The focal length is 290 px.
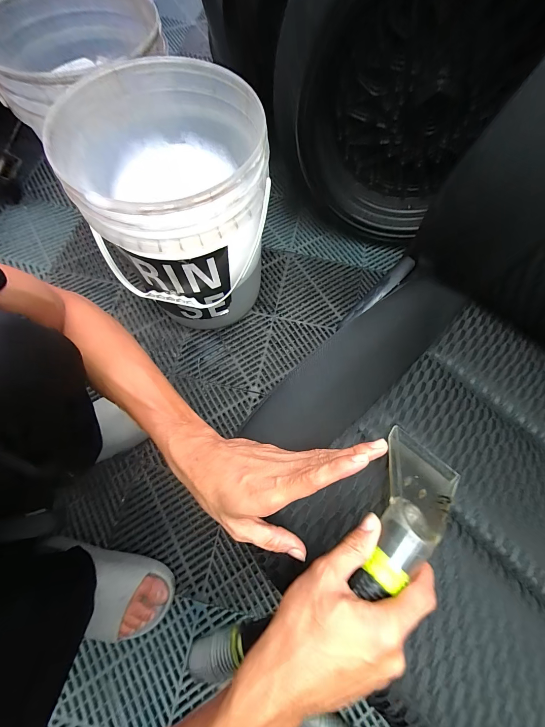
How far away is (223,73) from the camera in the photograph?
1.394ft

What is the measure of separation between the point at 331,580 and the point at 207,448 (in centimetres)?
15.3

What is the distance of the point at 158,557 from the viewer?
21.45 inches

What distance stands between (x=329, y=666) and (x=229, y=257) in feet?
1.607

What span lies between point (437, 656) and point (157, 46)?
35.13 inches

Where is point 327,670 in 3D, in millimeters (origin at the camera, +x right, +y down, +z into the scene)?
(38, 216, 202)

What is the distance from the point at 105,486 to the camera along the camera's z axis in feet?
1.883

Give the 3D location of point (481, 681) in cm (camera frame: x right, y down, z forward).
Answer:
(19.7, 29.9, 27.0)

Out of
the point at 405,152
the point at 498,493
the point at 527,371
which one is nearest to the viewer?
the point at 498,493

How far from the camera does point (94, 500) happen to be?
56.2cm

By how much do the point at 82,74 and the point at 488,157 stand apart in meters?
0.554

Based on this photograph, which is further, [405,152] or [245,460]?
[405,152]

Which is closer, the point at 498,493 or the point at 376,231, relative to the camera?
the point at 498,493

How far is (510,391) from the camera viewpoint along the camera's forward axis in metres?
0.415

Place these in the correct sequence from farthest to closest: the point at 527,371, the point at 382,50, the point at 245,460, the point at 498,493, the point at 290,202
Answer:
the point at 290,202 → the point at 382,50 → the point at 527,371 → the point at 498,493 → the point at 245,460

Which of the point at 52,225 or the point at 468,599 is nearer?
the point at 468,599

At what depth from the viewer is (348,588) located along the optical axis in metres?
0.232

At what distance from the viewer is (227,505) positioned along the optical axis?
0.251 meters

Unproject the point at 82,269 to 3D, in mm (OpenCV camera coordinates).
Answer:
(-515, -253, 776)

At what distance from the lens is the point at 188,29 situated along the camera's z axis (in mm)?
1110

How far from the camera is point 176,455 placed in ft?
0.918

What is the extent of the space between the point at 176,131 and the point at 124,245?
27.6 cm

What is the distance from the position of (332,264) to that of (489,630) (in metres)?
0.722
